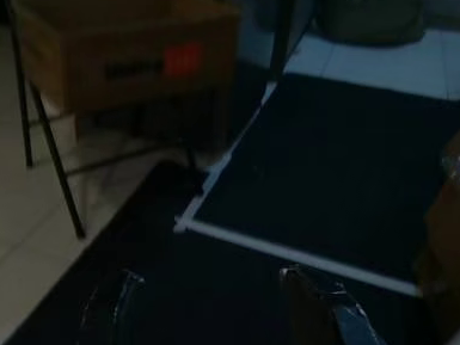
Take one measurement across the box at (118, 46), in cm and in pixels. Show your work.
Physical size: about 48.5 cm
Opposite edges: (22, 52), (237, 39)
Apparent size = sqrt((237 - 22)^2 + (52 - 39)^2) = 215 px
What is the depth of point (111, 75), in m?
1.009
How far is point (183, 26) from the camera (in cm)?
102.5
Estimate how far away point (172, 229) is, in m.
1.320
